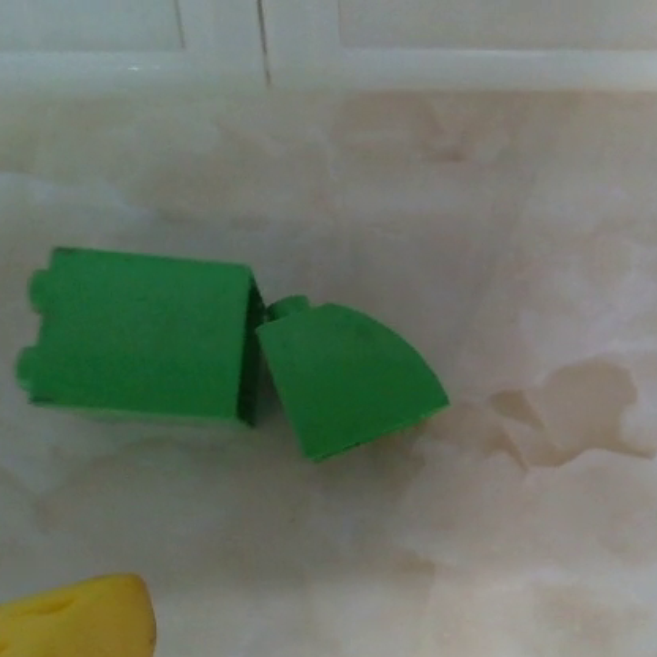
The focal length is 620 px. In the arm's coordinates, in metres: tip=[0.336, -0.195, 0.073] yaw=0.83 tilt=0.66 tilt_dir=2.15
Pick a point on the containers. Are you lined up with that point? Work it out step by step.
Containers: pixel (558, 63)
Spot straight below the gripper: (379, 567)
Error right in the picture ≈ 0.035 m
Error up in the picture ≈ 0.113 m
Picture right, in the arm's axes = (cos(yaw), sin(yaw)) = (cos(0.83), sin(0.83)) = (0.675, 0.738)
Picture up, in the arm's axes = (-sin(yaw), cos(yaw)) = (-0.738, 0.675)
Move = error right · picture right + error up · picture up = 0.035 · (0.675, 0.738) + 0.113 · (-0.738, 0.675) = (-0.060, 0.102) m
Goal = tip + move = (0.336, -0.195) + (-0.060, 0.102) = (0.276, -0.093) m
Length of the move = √((-0.060)² + 0.102²) = 0.118 m
Lined up (within 0.02 m)? 0.118 ≥ 0.02, so no
